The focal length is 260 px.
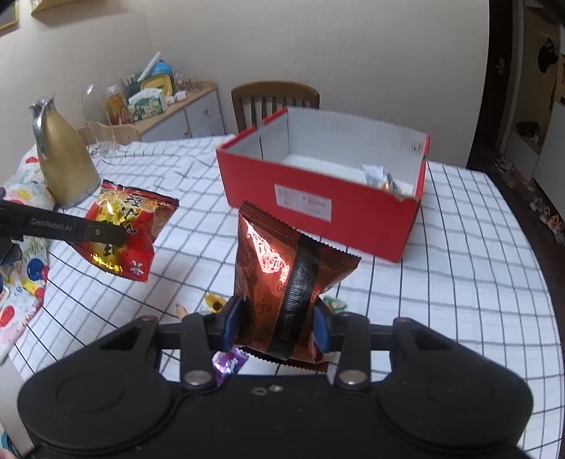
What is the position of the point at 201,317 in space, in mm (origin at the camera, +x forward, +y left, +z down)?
(95, 29, 29)

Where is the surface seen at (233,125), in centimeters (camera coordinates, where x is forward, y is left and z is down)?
(127.2, 23.0, -60.5)

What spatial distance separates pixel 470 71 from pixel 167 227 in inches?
51.02

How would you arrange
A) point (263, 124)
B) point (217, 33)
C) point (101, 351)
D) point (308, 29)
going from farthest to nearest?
1. point (217, 33)
2. point (308, 29)
3. point (263, 124)
4. point (101, 351)

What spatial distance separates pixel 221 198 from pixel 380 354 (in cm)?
35.1

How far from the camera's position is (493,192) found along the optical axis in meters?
0.414

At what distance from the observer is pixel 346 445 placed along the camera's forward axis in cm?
3.7

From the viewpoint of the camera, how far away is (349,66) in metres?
0.923

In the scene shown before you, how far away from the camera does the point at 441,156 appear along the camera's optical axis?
3.543ft

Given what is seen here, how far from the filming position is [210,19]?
2.843 ft

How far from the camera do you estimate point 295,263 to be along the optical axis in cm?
13.6

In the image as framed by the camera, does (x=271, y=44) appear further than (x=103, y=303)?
Yes

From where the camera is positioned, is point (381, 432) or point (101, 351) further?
point (101, 351)

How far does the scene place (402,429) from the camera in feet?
0.123

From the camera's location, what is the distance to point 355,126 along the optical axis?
42.6 cm

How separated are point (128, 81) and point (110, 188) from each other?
108.2 cm

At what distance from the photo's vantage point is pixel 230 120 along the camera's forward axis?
1253 mm

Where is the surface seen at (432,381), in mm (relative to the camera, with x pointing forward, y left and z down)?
(50, -38, 35)

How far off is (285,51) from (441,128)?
806 mm

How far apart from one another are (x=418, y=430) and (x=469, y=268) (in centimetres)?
35.5

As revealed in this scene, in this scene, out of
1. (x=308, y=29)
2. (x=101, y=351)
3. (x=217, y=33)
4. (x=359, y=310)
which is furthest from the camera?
(x=217, y=33)

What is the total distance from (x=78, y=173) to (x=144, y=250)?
46.8cm

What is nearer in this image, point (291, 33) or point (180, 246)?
point (180, 246)
